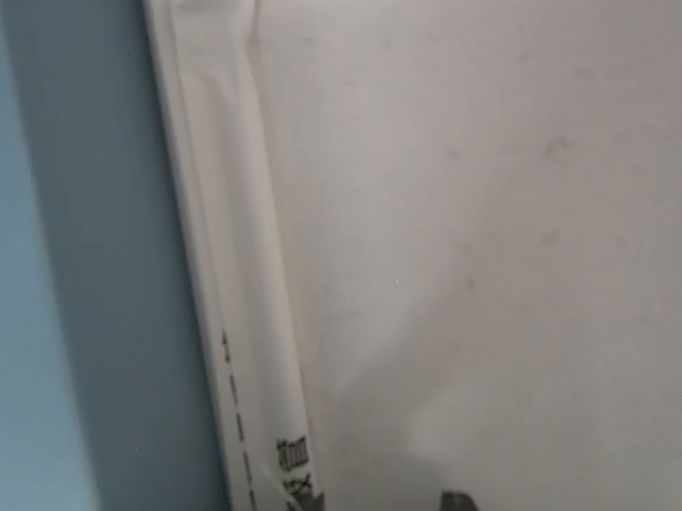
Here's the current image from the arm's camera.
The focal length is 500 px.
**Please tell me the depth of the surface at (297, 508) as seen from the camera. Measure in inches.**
About 3.8 in

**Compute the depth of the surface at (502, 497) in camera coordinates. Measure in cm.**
About 9.4 cm

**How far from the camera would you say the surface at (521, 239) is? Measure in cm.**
About 8.5 cm

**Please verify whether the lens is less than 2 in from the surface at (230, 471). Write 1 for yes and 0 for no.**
0

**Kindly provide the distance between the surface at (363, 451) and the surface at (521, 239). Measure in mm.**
About 47 mm

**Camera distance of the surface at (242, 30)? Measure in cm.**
About 8.8 cm

